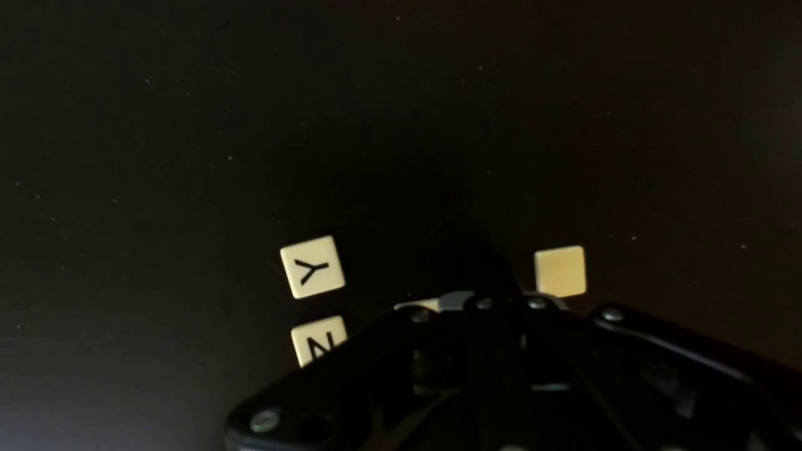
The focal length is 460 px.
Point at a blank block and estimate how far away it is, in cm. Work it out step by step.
Pixel: (560, 270)
Opposite edges: (535, 274), (586, 270)
Size in the image = √((586 − 535)² + (274 − 270)²) = 51 px
Physical size ≈ 2.1 cm
Depth = focal length × physical size ÷ size in the image = 460 × 2.1 ÷ 51 = 18.9 cm
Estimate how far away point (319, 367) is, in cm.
9.9
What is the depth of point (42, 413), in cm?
16.0
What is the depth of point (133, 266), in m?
0.157
